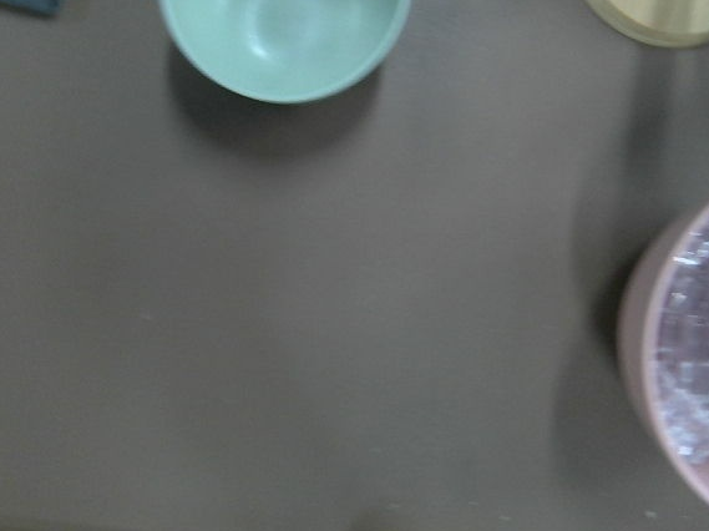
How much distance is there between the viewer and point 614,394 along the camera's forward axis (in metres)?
0.37

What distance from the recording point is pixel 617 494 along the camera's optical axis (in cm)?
36.6

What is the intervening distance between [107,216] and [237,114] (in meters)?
0.10

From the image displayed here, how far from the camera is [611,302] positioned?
368 millimetres

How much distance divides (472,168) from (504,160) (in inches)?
0.82

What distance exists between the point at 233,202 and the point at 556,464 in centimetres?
26.3

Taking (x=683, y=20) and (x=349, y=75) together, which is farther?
(x=683, y=20)

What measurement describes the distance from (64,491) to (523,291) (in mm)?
312

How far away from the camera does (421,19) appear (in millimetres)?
362

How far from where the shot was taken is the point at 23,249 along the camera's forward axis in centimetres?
35.7

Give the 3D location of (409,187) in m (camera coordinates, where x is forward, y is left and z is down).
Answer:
(0.363, -0.035, -0.049)

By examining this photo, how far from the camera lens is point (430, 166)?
363 millimetres

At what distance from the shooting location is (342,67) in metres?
0.35

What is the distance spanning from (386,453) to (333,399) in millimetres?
48

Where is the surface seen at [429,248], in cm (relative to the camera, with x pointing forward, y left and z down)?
(36.4, -4.7, -1.1)

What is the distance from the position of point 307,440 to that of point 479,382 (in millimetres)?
114

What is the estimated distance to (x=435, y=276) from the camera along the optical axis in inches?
14.33

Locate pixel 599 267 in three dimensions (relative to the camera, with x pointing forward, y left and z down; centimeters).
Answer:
(36.7, -15.7, 0.1)

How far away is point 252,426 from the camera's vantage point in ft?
1.18
